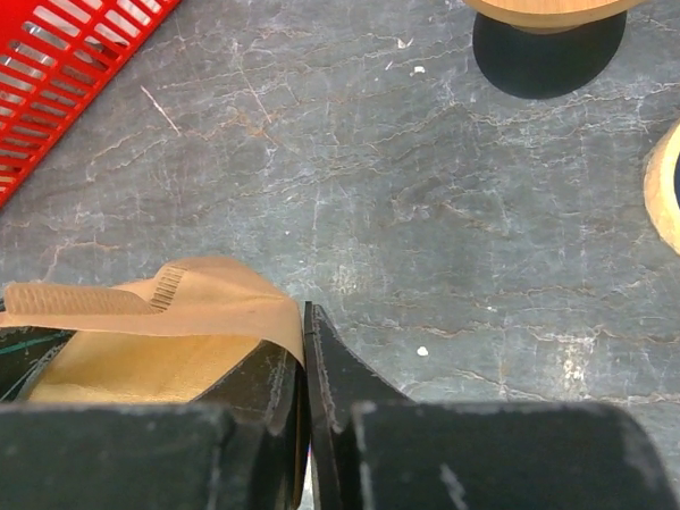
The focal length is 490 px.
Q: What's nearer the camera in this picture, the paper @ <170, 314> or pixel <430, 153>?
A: Pretty sure it's the paper @ <170, 314>.
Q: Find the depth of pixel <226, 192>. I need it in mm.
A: About 406mm from the camera.
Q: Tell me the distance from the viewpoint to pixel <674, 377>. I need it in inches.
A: Maybe 11.9in.
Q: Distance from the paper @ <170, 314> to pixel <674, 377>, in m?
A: They're about 0.301m apart.
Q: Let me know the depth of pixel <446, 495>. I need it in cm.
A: 3.1cm, roughly.
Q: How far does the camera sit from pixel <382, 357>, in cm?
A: Maybe 35.7cm.
